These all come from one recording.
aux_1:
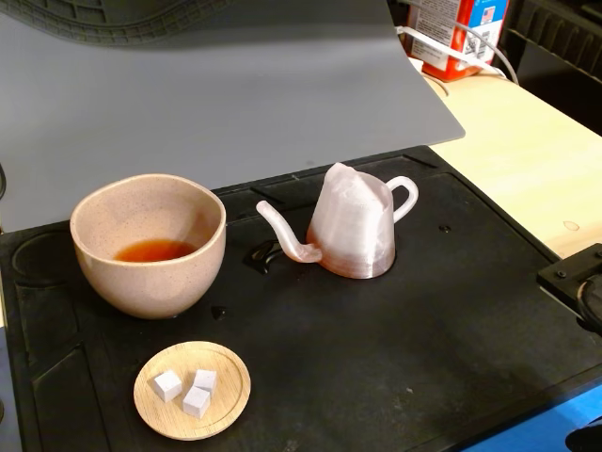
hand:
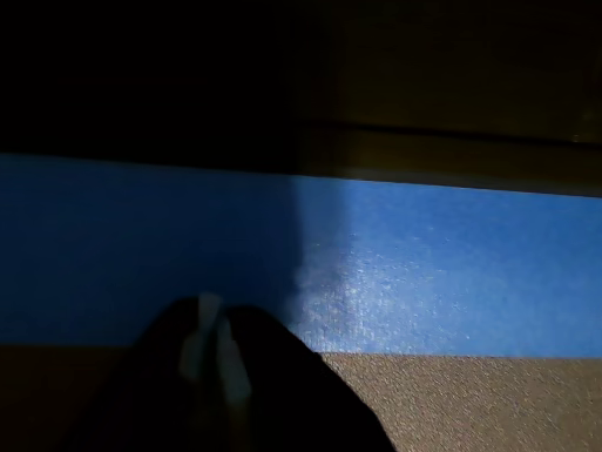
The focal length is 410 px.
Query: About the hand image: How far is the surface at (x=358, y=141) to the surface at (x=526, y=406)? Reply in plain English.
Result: A string stretched from the surface at (x=358, y=141) to the surface at (x=526, y=406) would measure 9.2 centimetres.
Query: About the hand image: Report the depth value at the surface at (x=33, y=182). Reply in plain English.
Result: Looking through the camera, the surface at (x=33, y=182) is about 9.4 centimetres away.
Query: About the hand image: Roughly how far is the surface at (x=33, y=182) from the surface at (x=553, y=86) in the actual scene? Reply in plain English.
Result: The straight-line distance between the surface at (x=33, y=182) and the surface at (x=553, y=86) is 13.6 centimetres.
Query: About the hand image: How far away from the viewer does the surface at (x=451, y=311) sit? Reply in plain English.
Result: Seen from the camera, the surface at (x=451, y=311) lies at a depth of 11.8 centimetres.
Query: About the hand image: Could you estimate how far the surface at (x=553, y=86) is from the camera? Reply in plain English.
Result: The image puts the surface at (x=553, y=86) at a depth of 11.6 centimetres.
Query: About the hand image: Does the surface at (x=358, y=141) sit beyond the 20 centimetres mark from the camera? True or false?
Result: False.
